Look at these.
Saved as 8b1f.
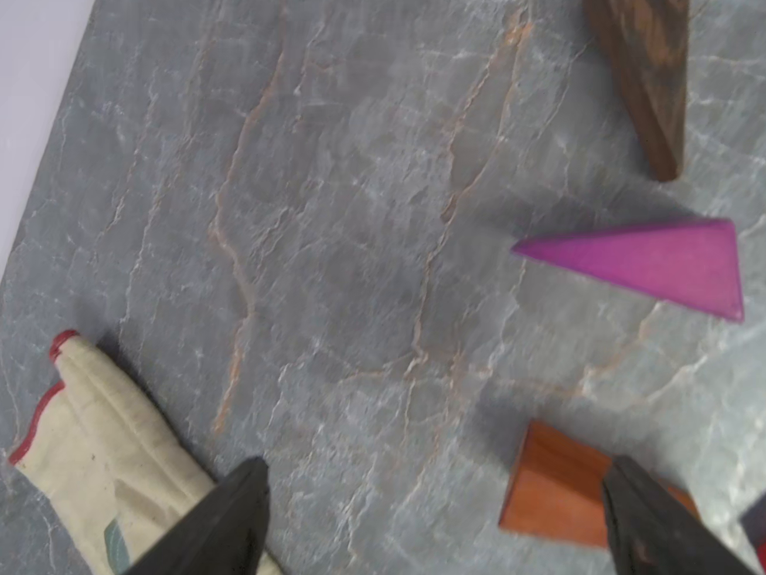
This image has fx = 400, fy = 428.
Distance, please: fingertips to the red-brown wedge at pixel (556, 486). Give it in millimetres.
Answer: 53 mm.
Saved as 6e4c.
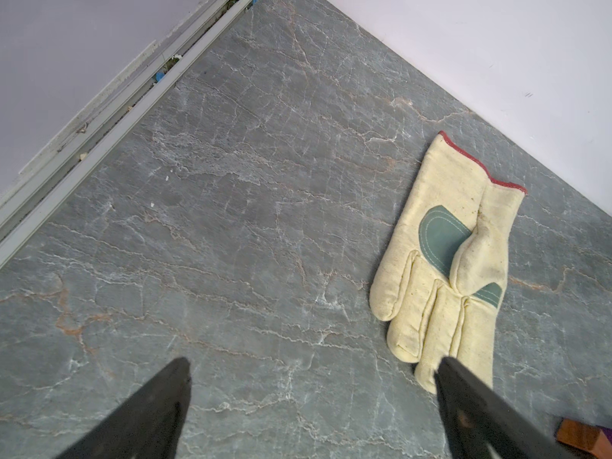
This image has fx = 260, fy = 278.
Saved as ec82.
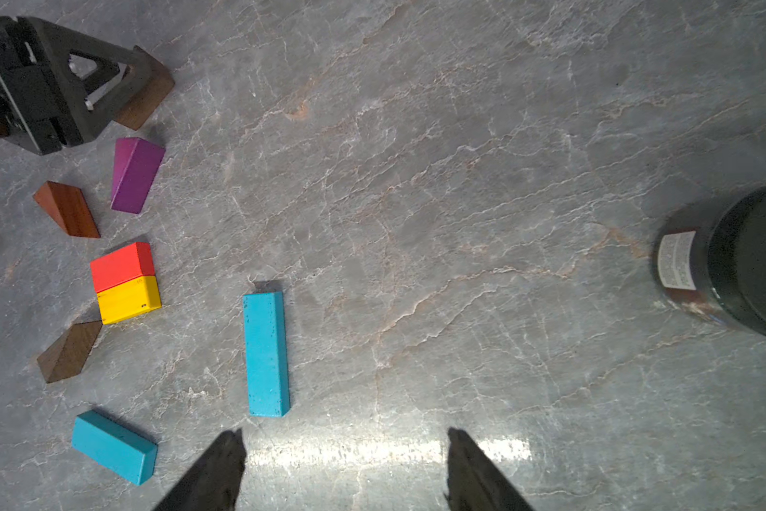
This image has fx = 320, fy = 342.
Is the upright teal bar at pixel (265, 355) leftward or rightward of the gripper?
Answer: Pretty sure it's left.
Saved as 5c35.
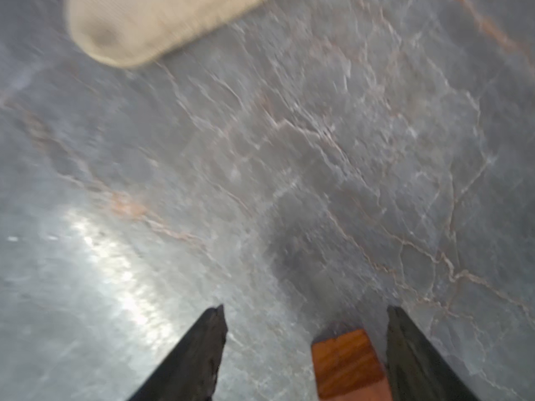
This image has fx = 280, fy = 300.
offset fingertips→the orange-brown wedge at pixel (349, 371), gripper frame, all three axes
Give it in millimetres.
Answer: 20 mm to the right, 32 mm down and 6 mm forward, relative to the hand.
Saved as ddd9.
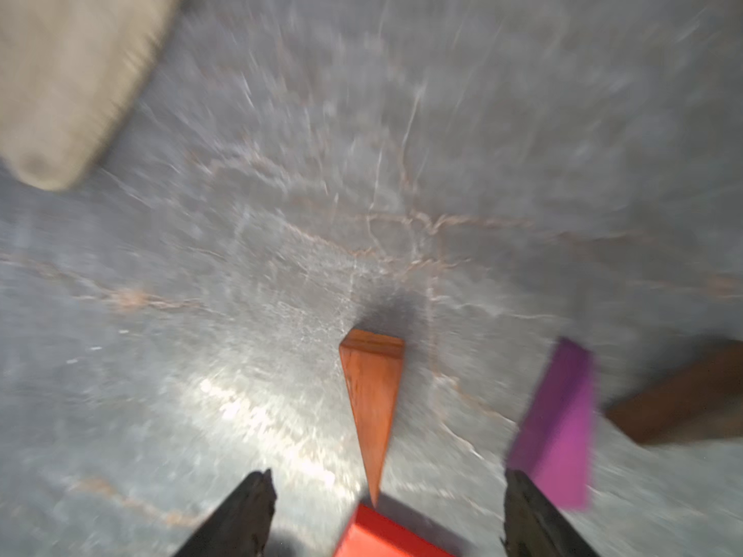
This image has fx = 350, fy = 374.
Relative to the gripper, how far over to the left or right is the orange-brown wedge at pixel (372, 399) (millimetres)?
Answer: I'd say 4 mm to the left.
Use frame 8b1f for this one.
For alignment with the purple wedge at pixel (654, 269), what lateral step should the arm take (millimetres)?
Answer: Probably 63 mm to the right.
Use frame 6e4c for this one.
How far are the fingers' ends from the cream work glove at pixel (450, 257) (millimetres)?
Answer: The cream work glove at pixel (450, 257) is 227 mm away.
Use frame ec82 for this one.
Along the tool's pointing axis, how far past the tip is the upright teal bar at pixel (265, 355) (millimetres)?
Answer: Around 137 mm to go.
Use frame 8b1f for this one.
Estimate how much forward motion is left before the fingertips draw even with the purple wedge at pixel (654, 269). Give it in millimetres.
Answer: Close to 35 mm.
